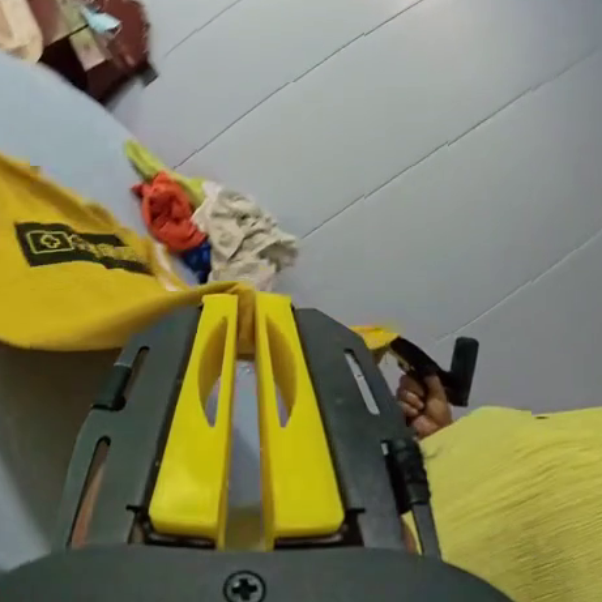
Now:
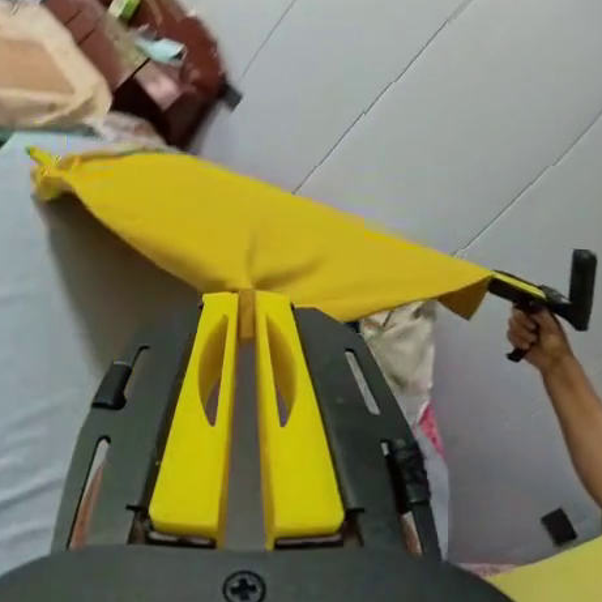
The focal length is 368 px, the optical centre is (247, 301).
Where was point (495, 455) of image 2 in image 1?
hidden
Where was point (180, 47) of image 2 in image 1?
[117, 23]
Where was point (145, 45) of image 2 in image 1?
[87, 14]
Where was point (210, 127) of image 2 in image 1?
[124, 95]
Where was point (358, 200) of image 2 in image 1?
[234, 177]
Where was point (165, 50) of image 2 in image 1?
[103, 22]
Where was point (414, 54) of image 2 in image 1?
[310, 66]
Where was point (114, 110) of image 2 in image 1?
[41, 61]
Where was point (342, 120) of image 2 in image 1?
[236, 109]
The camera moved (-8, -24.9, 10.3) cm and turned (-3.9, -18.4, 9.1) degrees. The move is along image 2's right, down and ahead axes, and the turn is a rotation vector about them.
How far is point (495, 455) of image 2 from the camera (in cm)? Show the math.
Same point in image 1: hidden, so can't triangulate
Depth by eye ≈ 106.4 cm
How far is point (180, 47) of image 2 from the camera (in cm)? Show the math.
Same point in image 1: (117, 23)
Lens distortion: too large to triangulate
Depth by eye ≈ 146.5 cm
